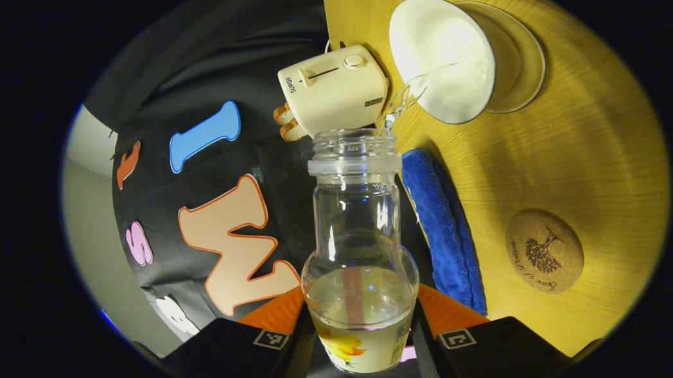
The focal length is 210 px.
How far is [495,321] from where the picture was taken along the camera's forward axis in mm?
50

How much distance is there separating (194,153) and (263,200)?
0.346 m

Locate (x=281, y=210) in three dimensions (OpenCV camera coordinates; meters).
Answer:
(-0.157, 0.069, 0.566)

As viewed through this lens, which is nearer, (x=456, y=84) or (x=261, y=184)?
(x=456, y=84)

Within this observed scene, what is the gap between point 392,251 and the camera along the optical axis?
8.7 centimetres

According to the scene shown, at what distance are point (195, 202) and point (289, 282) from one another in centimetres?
41.9

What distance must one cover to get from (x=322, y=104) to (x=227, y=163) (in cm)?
42.2

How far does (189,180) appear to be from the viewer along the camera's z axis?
22.86 inches

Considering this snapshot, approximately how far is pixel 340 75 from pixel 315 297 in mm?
342

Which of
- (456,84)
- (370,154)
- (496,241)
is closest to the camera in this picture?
(370,154)

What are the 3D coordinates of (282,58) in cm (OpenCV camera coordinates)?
(-21.6, -53.4, 58.3)

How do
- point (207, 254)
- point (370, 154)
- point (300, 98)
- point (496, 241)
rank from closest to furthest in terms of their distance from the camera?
point (370, 154), point (496, 241), point (300, 98), point (207, 254)

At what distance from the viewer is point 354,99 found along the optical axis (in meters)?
0.326

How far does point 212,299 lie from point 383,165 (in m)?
0.789

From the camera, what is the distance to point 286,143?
59.0cm

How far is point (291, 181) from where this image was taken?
1.892 ft

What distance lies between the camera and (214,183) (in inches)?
22.57

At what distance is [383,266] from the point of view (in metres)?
0.084

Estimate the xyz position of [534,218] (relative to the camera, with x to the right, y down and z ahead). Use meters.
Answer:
(0.177, 0.029, 0.119)

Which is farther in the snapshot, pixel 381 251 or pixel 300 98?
pixel 300 98

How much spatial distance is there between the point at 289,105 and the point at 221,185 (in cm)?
40.4

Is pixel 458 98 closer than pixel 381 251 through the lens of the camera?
No

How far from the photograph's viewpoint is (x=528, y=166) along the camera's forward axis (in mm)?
114
